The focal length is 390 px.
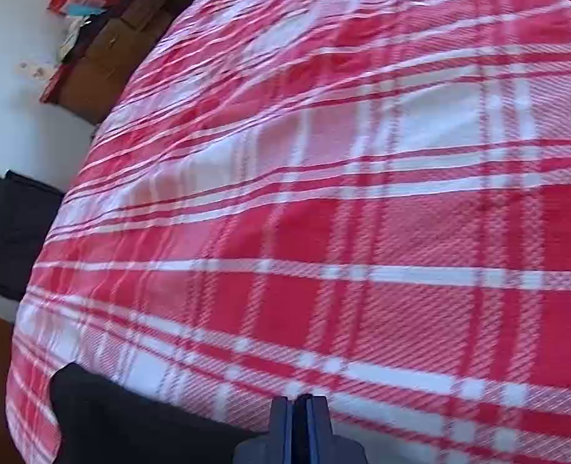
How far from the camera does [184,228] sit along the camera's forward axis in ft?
0.78

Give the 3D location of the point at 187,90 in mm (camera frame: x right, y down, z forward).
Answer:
(-103, -154, 383)

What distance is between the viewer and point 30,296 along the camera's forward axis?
1.468 ft

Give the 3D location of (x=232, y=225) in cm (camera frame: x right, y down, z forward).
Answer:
(-2.8, -0.4, 20.4)

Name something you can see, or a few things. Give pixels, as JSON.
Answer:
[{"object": "pants", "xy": [115, 449]}]

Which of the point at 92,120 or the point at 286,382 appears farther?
the point at 92,120

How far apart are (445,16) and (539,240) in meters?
0.15

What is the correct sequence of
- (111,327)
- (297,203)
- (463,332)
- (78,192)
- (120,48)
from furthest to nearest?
(120,48) → (78,192) → (111,327) → (297,203) → (463,332)

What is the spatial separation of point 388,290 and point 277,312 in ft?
0.16

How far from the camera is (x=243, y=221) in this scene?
0.653ft

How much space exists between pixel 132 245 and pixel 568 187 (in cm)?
27.9

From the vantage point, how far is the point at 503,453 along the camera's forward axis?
0.259 ft

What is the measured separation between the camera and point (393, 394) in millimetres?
109

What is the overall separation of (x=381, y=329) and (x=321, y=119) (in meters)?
0.12

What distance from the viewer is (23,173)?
5.613ft

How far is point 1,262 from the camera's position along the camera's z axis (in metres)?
1.47

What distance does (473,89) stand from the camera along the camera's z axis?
14.4 cm

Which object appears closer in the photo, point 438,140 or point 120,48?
point 438,140
